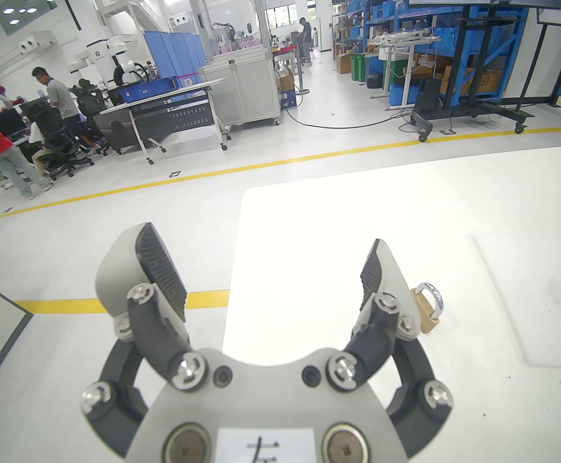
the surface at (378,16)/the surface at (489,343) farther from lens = The surface at (378,16)
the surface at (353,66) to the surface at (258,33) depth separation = 1.5 meters
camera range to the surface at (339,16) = 5.5 meters
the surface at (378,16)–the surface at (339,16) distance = 2.7 meters
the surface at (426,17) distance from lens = 2.8 meters
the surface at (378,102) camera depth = 3.0 meters
